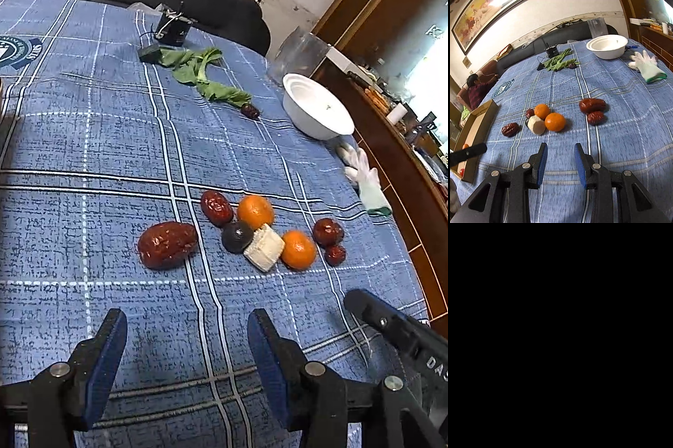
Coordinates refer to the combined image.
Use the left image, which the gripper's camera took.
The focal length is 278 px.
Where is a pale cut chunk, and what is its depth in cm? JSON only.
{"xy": [264, 247], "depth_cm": 20.3}
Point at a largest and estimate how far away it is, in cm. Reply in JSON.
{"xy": [167, 244], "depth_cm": 17.4}
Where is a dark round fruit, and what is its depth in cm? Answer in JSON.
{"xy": [236, 236], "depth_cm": 20.9}
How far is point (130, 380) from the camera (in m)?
0.142
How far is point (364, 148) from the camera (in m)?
0.730
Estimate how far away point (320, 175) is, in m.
0.349
